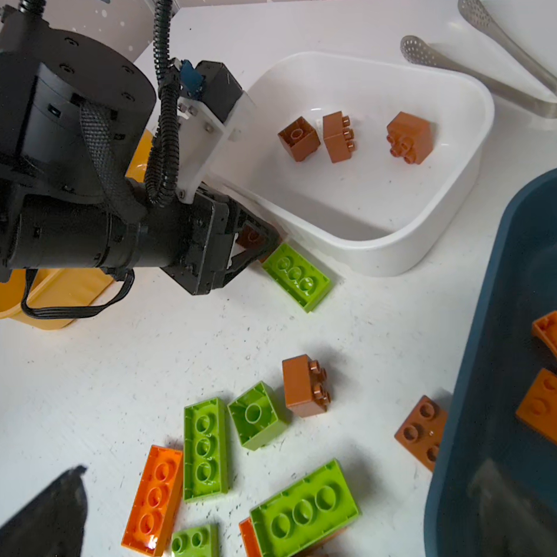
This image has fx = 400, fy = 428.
1. to bring the white container @ <370, 210> to the green brick @ <311, 509>, closer to camera or farther from camera?
closer
2. Horizontal centring check: should the white container @ <370, 210> move left or right, with the camera held still?
left
3. Using the green brick @ <311, 509> as the origin, is the white container @ <370, 210> up or down along the image's vertical axis?
up
